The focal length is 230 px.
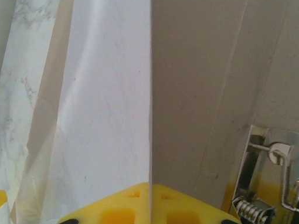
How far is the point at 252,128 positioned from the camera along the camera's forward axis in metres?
0.097

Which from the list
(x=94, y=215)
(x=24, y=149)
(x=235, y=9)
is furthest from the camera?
(x=24, y=149)

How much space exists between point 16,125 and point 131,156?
26.5cm

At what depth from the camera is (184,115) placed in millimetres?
125

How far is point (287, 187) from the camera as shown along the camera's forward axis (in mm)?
85

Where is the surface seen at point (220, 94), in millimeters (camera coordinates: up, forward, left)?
(9, 111, -34)

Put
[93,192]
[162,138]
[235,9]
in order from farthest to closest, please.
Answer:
[93,192], [162,138], [235,9]

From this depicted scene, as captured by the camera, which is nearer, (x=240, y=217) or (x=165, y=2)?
(x=240, y=217)

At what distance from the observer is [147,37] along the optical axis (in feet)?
0.483

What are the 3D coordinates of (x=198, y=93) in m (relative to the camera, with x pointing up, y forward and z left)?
(0.010, 0.120, -0.025)

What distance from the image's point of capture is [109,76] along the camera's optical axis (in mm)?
172

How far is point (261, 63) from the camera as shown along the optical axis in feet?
0.323

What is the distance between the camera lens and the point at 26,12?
369mm

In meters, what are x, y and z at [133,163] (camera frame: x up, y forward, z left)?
(-0.032, 0.144, 0.010)

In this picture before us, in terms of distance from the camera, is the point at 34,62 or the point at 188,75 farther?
the point at 34,62

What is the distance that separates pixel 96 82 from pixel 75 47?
0.063 meters

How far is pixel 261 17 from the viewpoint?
3.95 inches

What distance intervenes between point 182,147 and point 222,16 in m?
0.070

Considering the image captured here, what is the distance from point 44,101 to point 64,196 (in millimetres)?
116

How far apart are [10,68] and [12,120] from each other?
10.3 centimetres

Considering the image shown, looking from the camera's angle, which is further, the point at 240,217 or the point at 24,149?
the point at 24,149

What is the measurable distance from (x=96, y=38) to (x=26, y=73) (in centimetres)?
19.2

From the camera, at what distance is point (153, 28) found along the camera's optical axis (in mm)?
148
